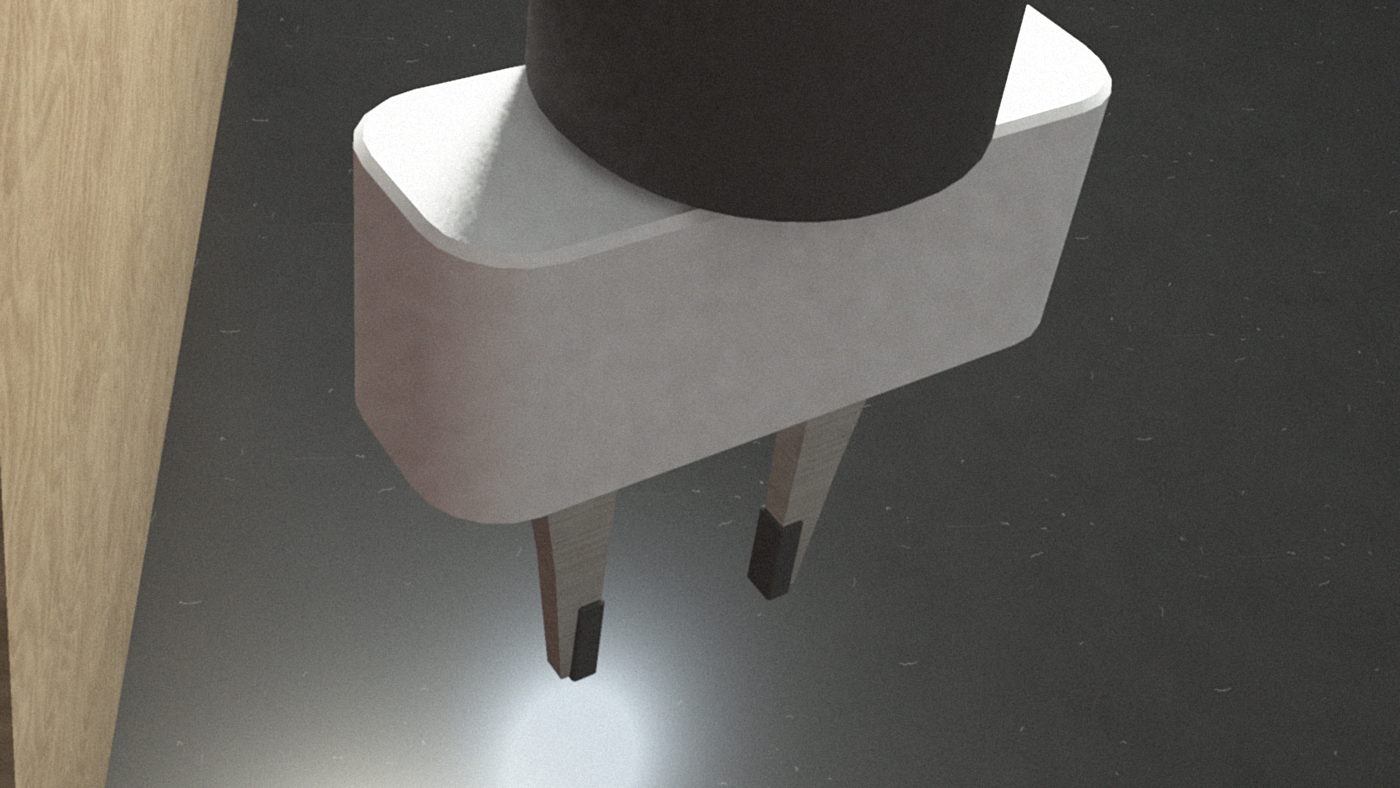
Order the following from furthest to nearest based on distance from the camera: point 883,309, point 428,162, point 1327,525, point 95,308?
point 1327,525
point 95,308
point 883,309
point 428,162

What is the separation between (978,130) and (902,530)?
4.120 feet

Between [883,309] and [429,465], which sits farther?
[883,309]

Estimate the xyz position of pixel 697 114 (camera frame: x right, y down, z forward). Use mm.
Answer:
(0, -38, 248)

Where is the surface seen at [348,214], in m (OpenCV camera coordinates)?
(-0.310, -0.158, 1.601)

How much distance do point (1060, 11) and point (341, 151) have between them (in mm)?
915

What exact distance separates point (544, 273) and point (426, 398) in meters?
0.032

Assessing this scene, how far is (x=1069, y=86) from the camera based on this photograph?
30.0 centimetres

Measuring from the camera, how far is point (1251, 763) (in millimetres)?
1428

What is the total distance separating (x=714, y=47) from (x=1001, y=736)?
3.963 ft

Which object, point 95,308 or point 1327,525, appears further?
point 1327,525

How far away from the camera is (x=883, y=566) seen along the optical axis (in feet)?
4.836

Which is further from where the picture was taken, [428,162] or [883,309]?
[883,309]

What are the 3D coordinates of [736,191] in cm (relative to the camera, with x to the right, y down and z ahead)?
(0.5, -2.8, 25.4)

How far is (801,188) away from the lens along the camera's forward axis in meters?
0.254

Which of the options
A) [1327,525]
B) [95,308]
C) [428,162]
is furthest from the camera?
[1327,525]

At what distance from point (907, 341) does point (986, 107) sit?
0.056m

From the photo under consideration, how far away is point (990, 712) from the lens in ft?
4.591

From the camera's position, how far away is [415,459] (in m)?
0.279

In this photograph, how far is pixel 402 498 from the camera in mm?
1401

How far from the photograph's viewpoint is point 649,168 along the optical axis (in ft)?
0.841

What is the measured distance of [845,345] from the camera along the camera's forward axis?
0.983ft

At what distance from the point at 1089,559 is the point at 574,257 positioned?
1.341m
